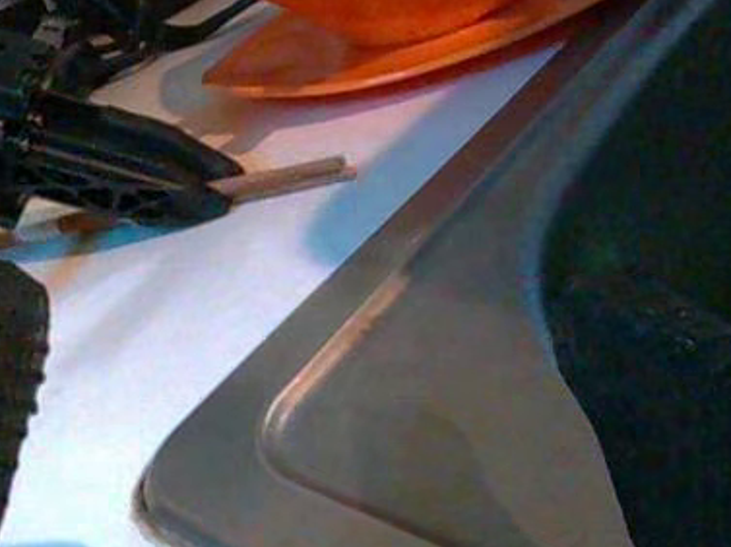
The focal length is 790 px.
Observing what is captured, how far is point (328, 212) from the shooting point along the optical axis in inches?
9.78

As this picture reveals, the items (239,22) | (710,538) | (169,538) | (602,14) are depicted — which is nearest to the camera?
(710,538)

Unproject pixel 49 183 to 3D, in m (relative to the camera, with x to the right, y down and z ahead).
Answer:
(-0.108, -0.031, 0.257)

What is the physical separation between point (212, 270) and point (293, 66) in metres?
0.154

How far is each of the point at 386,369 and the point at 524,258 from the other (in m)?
0.048

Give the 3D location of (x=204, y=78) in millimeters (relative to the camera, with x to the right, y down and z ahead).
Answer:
(-78, -95, 371)

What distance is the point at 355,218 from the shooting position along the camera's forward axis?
23.9 centimetres

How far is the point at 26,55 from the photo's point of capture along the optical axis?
0.253 m

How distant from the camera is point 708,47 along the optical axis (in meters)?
0.301

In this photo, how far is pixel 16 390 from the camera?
0.084 m

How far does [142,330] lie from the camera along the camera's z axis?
0.225 meters

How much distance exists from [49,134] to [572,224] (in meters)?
0.167

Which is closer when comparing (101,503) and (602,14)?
(101,503)

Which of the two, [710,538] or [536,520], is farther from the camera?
[536,520]

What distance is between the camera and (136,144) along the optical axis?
0.262 m

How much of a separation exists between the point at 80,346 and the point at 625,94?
0.623ft

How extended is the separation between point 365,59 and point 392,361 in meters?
0.202

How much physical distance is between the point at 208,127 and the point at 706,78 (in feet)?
0.674

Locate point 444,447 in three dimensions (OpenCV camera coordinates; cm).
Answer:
(1.4, 3.3, 15.4)

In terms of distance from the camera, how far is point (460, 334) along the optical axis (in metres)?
0.181

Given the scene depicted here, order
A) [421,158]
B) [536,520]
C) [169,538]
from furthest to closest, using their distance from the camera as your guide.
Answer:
1. [421,158]
2. [169,538]
3. [536,520]

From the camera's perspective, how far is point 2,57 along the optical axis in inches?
9.78

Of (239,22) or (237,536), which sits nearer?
(237,536)
